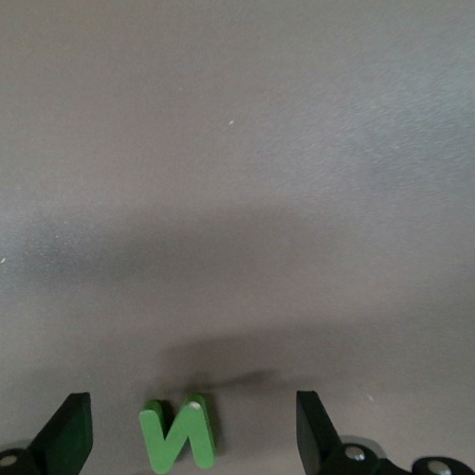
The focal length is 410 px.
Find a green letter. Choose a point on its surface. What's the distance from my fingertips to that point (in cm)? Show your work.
Where the fingertips would meet: at (193, 404), depth ≈ 16.4 cm
Green letter: at (190, 425), depth ≈ 18.2 cm
Ahead = object depth − fingertip depth = 18.2 − 16.4 = 1.8 cm
Right of the fingertips ≈ -0.2 cm
Down from the fingertips ≈ 1.6 cm
Distance = √(ahead² + right² + down²) = √(1.8² + (-0.2)² + 1.6²) = 2.4 cm
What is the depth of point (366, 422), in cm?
18.0
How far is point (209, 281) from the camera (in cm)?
17.9
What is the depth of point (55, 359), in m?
0.19
